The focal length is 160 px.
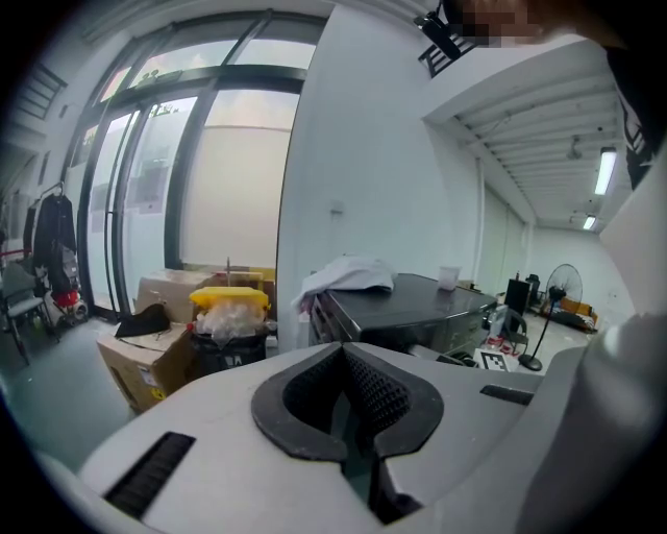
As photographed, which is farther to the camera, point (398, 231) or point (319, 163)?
point (398, 231)

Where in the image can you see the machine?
(418,302)

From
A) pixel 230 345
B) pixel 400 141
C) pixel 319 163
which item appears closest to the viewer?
pixel 230 345

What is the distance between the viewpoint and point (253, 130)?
41.60 inches

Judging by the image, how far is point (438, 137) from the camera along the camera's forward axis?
1.243 metres

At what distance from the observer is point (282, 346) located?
112.6 centimetres

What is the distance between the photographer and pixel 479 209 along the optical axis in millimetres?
1628

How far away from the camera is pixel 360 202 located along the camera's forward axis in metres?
1.123

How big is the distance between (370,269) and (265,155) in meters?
1.381

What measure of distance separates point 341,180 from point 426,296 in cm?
96.4

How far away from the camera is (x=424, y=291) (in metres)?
0.502

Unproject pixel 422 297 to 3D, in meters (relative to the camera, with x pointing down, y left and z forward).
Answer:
(0.094, -0.246, 0.425)

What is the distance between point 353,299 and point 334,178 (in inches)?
37.75

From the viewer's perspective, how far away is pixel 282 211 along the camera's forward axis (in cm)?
96.8

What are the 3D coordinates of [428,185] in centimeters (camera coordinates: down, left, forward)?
(-76.6, -85.9, 128.6)

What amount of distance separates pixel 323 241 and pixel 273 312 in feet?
2.097

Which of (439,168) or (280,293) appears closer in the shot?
(280,293)

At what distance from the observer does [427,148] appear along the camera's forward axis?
48.15 inches
